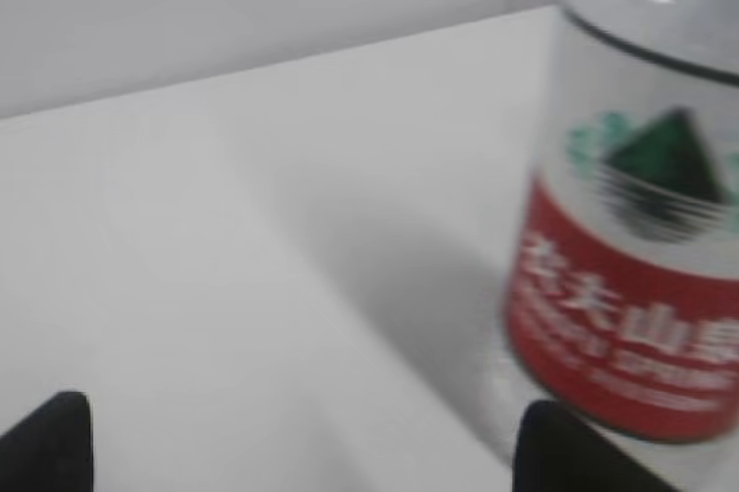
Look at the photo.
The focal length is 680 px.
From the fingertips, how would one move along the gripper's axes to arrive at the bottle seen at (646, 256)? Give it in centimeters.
It needs 6.3 centimetres to the right, 2.5 centimetres up and 2.0 centimetres forward.
